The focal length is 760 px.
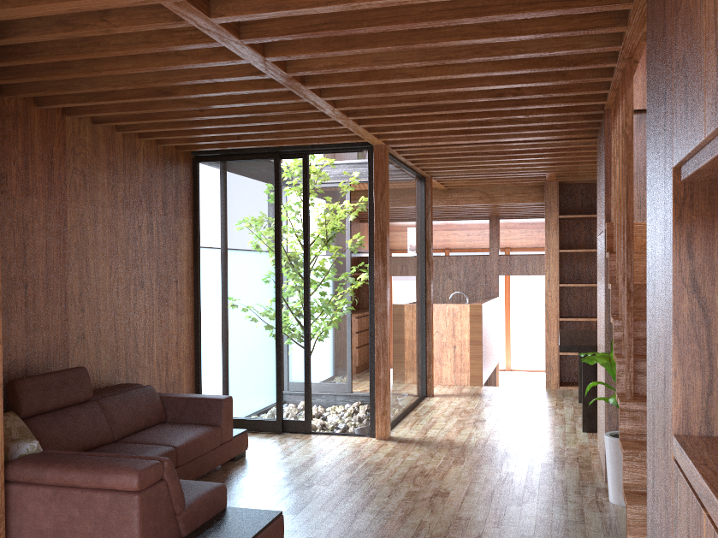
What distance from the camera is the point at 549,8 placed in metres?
2.89

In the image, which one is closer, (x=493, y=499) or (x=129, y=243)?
(x=493, y=499)

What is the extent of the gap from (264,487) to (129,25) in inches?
111

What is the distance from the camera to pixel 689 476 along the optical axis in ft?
5.19

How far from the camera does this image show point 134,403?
15.9 ft

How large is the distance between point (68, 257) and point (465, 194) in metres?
5.41

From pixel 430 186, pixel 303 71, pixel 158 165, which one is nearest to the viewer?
pixel 303 71

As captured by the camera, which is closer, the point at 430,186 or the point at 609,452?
the point at 609,452

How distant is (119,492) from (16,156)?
2.27 m

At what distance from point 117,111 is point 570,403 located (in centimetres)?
509

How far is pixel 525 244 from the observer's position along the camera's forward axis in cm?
1099

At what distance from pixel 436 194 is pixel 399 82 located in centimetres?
504

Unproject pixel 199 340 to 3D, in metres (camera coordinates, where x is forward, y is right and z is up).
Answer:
(6.32, -1.33, -0.60)

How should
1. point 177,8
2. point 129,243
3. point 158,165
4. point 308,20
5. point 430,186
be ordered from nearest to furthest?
point 177,8
point 308,20
point 129,243
point 158,165
point 430,186

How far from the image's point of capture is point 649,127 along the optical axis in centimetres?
231

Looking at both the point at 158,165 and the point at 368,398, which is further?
the point at 368,398

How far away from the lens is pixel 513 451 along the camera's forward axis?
216 inches

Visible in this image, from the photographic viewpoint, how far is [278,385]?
6.14 meters

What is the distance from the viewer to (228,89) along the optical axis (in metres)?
4.14

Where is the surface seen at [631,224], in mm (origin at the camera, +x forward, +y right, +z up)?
(3546, 1273, 207)

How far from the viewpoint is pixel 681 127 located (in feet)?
5.54

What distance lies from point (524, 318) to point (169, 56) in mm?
10366

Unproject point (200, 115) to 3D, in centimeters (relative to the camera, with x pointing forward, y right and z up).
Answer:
(480, -100, 96)
